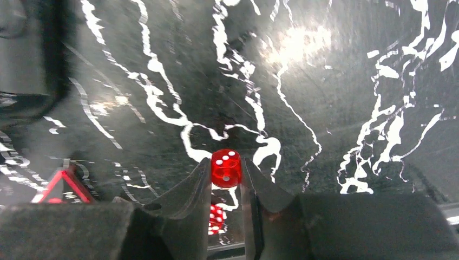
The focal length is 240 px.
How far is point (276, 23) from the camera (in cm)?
12.4
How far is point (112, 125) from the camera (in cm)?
15.6
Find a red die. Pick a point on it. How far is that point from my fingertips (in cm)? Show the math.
Where the fingertips would meet: pixel (226, 162), depth ≈ 14.9 cm
Red die: pixel (227, 170), depth ≈ 13.6 cm
Ahead = object depth − fingertip depth = 13.6 − 14.9 = -1.3 cm
Right of the fingertips ≈ 0.0 cm
Down from the fingertips ≈ 0.3 cm
Distance = √(ahead² + right² + down²) = √((-1.3)² + 0.0² + 0.3²) = 1.3 cm
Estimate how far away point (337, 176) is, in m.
0.18
